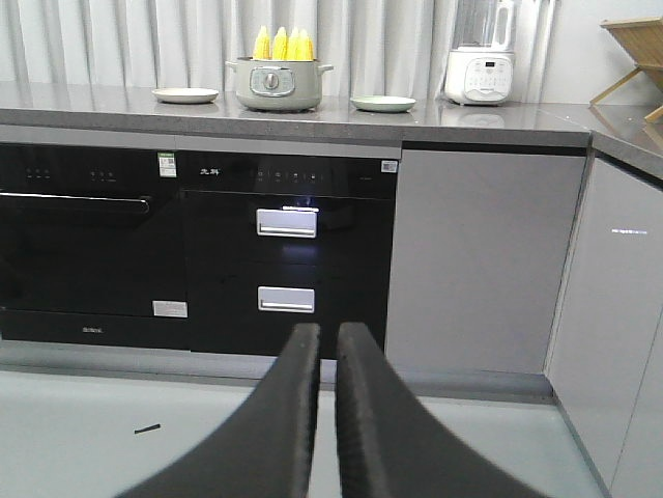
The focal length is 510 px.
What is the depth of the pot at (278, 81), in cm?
128.0
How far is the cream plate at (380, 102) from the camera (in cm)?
148.1
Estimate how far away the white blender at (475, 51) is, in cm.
157.1
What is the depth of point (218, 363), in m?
1.605
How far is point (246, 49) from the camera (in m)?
1.854
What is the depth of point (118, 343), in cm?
158.9
